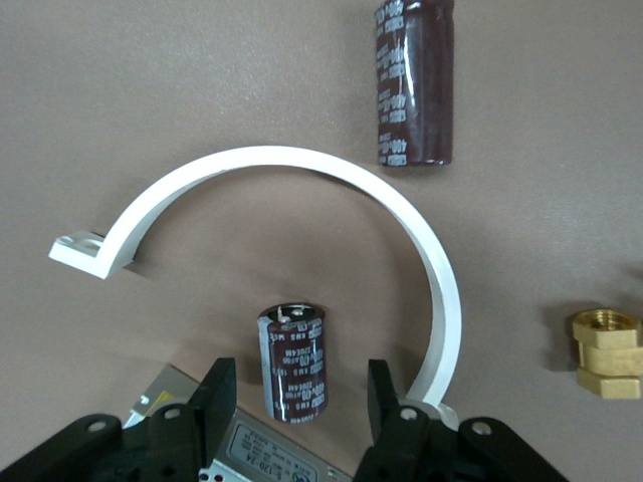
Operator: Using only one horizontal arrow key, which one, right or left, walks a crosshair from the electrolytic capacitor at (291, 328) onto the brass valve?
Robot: right
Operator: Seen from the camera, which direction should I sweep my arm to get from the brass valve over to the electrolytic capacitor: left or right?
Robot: left
